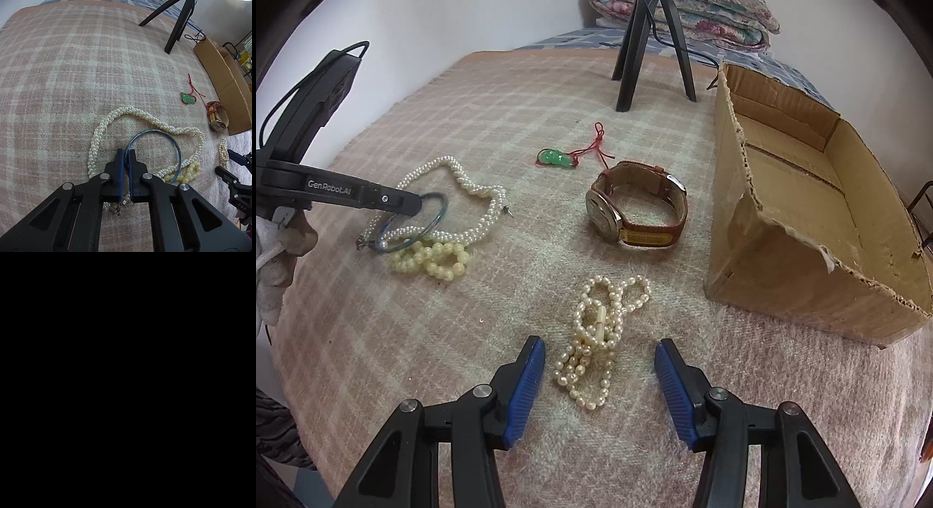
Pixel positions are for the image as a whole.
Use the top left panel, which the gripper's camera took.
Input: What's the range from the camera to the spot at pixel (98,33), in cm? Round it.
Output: Approximately 16 cm.
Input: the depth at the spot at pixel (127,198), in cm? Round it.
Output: Approximately 11 cm.
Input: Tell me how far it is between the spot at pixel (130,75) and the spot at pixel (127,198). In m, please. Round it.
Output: Approximately 0.15 m.
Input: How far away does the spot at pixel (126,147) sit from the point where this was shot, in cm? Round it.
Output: Approximately 12 cm.
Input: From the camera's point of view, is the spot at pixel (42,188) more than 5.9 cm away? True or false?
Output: True.
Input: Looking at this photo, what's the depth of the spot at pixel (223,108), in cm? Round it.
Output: Approximately 18 cm.
